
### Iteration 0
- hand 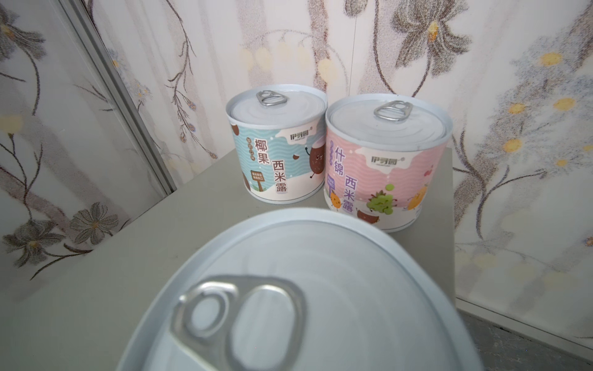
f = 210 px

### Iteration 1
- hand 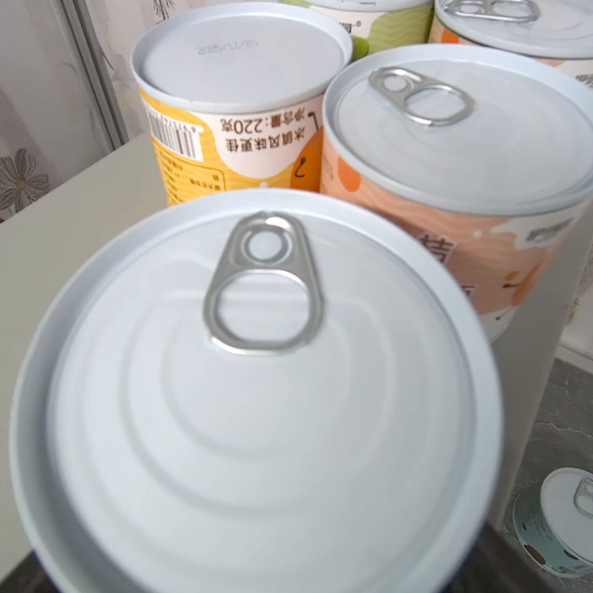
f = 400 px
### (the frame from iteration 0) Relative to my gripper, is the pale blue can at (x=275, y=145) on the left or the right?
Left

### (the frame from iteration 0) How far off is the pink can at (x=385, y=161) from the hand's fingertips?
Around 0.075 meters

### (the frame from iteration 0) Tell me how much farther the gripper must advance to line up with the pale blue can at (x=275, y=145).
Around 0.067 meters

